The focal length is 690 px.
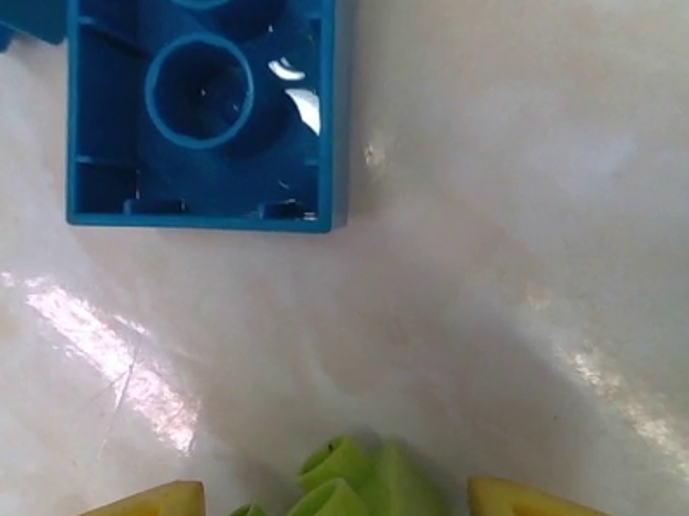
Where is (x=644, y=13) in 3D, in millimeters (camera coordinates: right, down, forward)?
(40, -33, 93)

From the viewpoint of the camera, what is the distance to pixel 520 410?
0.324 feet

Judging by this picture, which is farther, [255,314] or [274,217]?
[255,314]

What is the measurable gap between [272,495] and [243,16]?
69mm

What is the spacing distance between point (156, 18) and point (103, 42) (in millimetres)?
11

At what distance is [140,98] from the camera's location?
93 mm

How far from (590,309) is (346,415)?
38mm

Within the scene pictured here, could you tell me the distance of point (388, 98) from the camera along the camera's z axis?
98mm

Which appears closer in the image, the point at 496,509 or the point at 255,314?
the point at 496,509

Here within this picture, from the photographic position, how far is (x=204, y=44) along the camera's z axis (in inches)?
3.10

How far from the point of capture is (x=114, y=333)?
104 millimetres

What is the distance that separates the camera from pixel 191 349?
0.339 feet

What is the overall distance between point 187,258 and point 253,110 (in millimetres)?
32

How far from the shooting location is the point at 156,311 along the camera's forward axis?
0.103 metres

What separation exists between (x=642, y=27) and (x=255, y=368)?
0.235ft

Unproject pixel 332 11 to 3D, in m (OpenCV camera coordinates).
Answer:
(-0.001, -0.027, 0.074)

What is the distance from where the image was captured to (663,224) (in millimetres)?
95

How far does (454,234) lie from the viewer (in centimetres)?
9.8

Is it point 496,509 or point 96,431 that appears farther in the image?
point 96,431

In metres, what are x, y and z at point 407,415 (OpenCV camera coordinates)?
(0.009, 0.023, 0.101)
